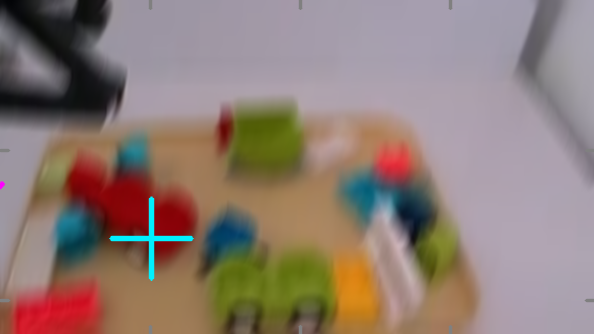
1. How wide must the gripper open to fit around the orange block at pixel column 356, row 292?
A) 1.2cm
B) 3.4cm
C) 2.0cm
B) 3.4cm
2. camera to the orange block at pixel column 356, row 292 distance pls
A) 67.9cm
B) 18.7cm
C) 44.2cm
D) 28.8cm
C) 44.2cm
